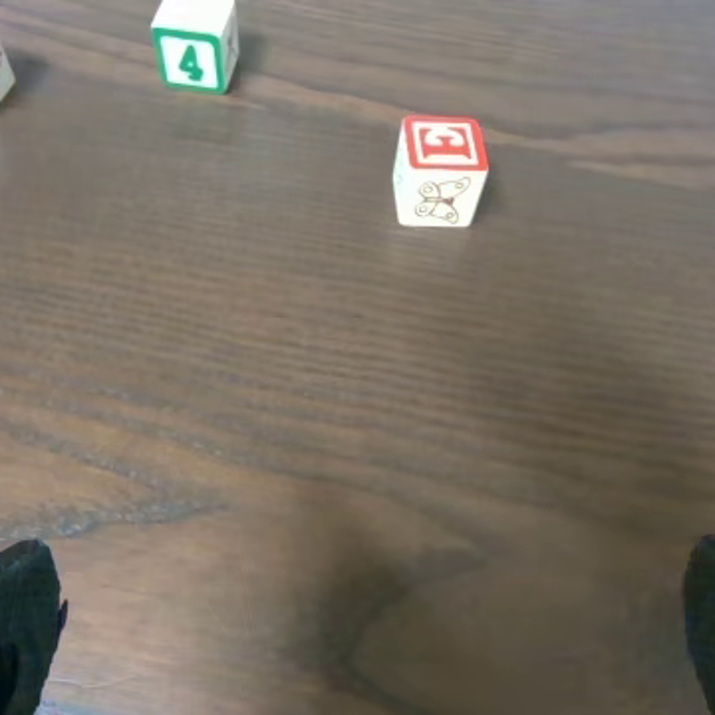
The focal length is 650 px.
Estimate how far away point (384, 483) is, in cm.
20.2
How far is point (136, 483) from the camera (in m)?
0.195
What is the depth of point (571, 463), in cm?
21.1
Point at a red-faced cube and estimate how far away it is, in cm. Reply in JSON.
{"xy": [439, 161], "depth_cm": 23.7}
